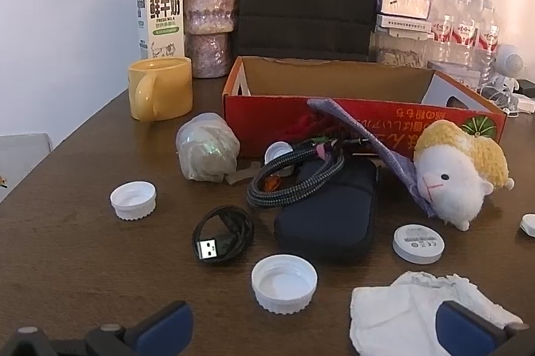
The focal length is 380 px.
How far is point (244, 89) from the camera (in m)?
0.541
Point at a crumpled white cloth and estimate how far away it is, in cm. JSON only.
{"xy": [410, 324], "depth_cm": 22.1}
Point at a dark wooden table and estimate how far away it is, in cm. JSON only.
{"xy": [62, 237], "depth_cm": 27.4}
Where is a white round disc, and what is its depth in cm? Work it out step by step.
Position in the image: (418, 243)
Opposite edges: (393, 236), (442, 252)
Size in pixels = √((442 - 393)² + (252 - 236)²) = 52 px
Actual size ≈ 4.1 cm
Depth = focal length · actual size / size in pixels = 380 · 4.1 / 52 = 30.0 cm
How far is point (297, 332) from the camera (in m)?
0.223
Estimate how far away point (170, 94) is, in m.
0.487
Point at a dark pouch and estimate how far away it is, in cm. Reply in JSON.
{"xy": [328, 217], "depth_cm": 28.1}
